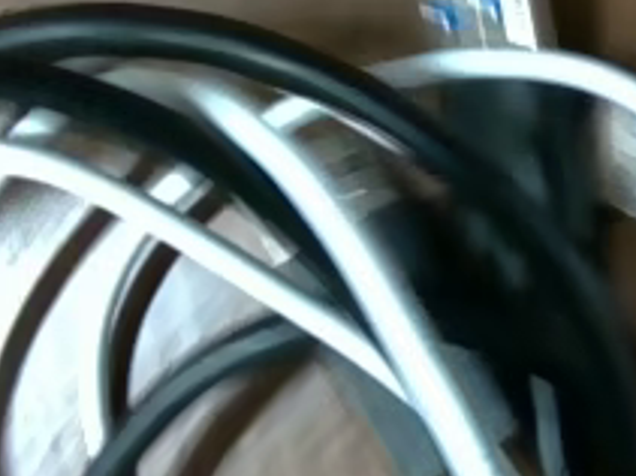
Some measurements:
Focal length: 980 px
- Length of the straight line joining the spot at pixel (290, 338) and the spot at pixel (547, 347)? Give it in cm.
- 2.7 cm.
- Length of the straight line joining the spot at pixel (137, 308) and the spot at pixel (13, 335)? Give it in cm.
- 1.5 cm.
- Length of the straight line joining the spot at pixel (411, 88) and the spot at pixel (149, 387)? Give it in cm.
- 4.4 cm.
- Give me the depth of the spot at pixel (137, 308). Give it in cm.
- 11.4 cm.
- i need the depth for the spot at pixel (34, 152)
Give it in cm.
- 11.0 cm.
- What depth would a depth sensor at the camera report for the spot at pixel (13, 335)? Give it in cm.
- 11.9 cm.
